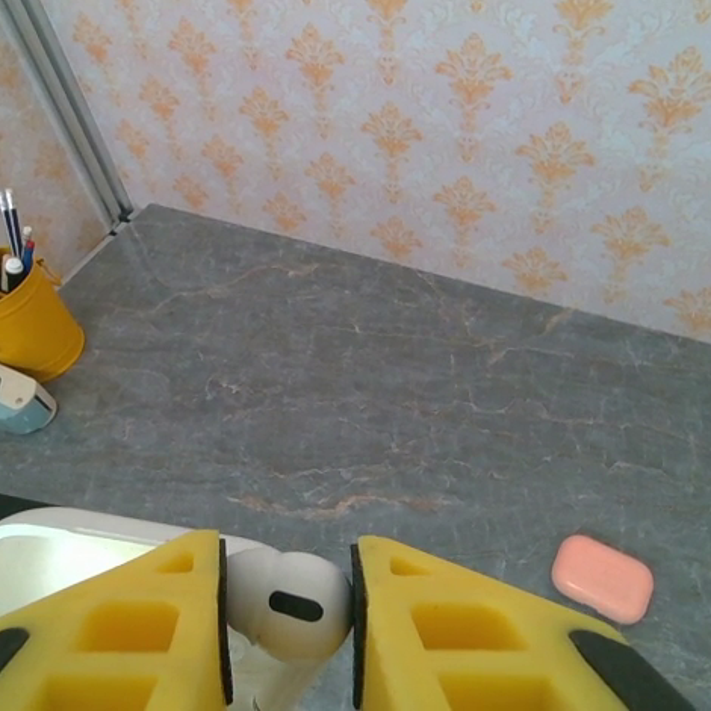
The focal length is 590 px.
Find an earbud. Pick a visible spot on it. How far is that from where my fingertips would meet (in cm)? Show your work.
Where the fingertips would meet: pixel (298, 565), depth: about 9.3 cm
Earbud: pixel (288, 598), depth: about 8.3 cm
Forward = object depth - fingertip depth = 8.3 - 9.3 = -1.0 cm
Right of the fingertips: about -0.2 cm
Down from the fingertips: about 0.1 cm
Straight-line distance = sqrt(forward^2 + right^2 + down^2) = sqrt((-1.0)^2 + (-0.2)^2 + 0.1^2) = 1.0 cm
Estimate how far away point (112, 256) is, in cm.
75.5
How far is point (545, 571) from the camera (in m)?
0.422
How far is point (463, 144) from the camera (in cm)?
51.1
